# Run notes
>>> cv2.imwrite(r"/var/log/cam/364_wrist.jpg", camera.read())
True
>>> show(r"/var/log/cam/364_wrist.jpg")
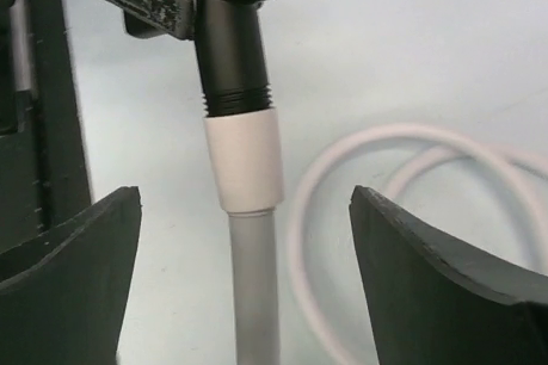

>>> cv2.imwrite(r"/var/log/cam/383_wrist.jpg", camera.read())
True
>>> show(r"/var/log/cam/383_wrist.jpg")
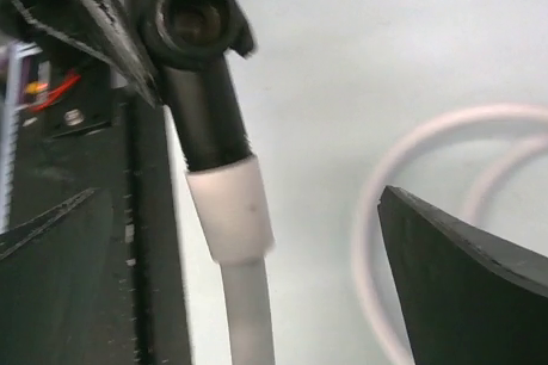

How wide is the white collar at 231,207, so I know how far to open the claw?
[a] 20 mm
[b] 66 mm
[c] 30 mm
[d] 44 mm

a

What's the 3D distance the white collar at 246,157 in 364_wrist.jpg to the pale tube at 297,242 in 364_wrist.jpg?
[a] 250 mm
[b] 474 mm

a

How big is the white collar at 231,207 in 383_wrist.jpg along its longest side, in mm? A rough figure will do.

29 mm.

